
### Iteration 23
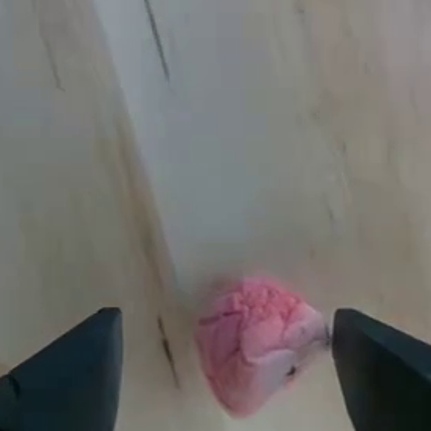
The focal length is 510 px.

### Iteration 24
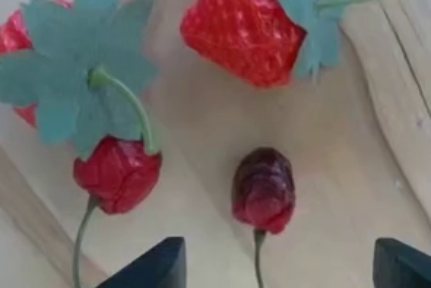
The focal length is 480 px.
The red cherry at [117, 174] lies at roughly 12.6 centimetres from the camera.
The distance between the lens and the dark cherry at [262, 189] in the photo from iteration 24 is 12.8 centimetres.
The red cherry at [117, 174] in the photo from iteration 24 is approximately 1.8 centimetres in width.
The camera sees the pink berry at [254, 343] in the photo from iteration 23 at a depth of 10.8 centimetres.
